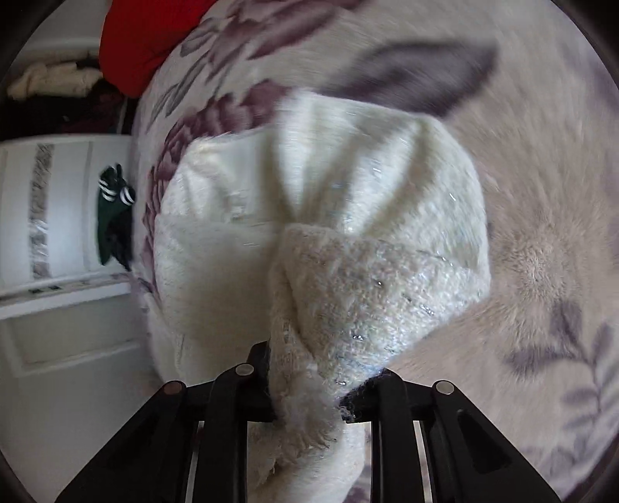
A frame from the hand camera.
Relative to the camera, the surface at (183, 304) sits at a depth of 309 millimeters.
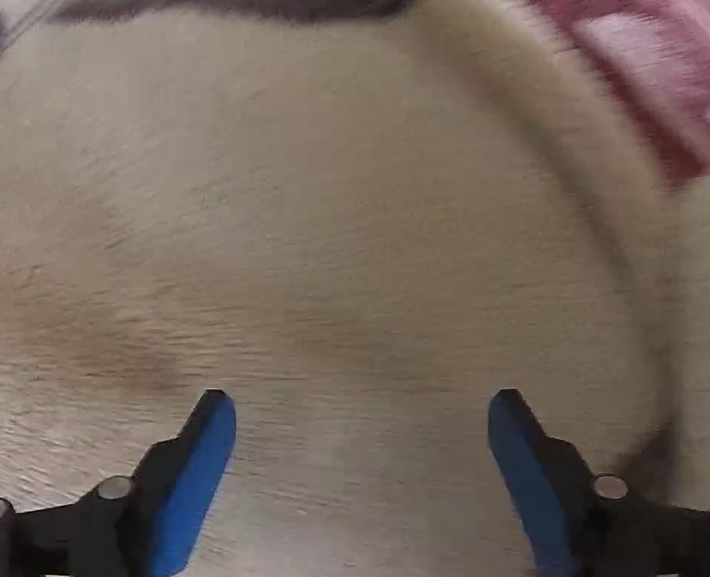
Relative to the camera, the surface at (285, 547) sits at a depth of 122 millimeters.
